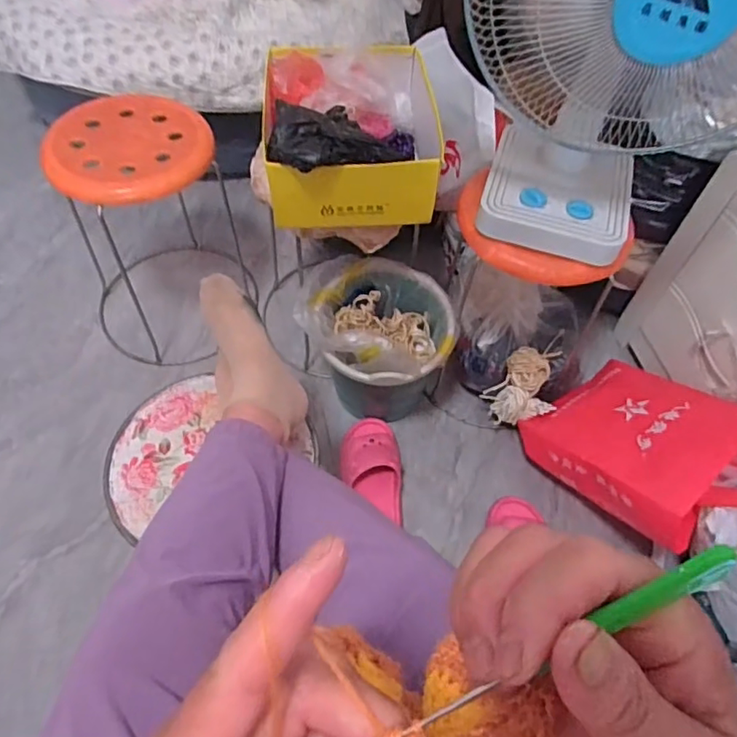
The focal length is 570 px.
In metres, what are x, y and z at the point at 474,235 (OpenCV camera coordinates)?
(0.169, -0.212, 0.909)

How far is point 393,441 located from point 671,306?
24.77 inches

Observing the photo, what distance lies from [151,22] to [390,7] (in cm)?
63.0

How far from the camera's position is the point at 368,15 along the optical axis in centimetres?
149.3

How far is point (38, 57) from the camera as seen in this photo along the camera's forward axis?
4.614 feet

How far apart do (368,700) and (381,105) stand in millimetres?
985

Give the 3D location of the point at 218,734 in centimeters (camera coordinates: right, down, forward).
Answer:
(-4.0, 9.7, 15.2)

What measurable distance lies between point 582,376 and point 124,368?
1.020 m

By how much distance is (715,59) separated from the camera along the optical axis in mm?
1002

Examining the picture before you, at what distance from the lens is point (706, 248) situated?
3.487ft

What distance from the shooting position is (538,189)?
886 mm

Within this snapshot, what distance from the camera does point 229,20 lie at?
140.9 centimetres

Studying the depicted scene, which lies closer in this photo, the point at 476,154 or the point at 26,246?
the point at 476,154

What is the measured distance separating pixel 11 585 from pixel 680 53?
125.1 cm

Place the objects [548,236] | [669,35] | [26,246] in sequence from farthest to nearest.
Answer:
[26,246]
[548,236]
[669,35]

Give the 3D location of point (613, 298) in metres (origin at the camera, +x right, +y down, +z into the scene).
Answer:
(0.569, -0.162, 1.325)

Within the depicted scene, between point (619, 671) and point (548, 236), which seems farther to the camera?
point (548, 236)

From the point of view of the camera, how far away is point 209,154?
3.313 feet

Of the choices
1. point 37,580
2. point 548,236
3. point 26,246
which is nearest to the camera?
point 548,236

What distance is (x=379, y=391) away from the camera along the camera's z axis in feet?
3.412

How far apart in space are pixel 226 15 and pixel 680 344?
4.297 feet

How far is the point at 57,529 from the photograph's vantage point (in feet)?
3.423
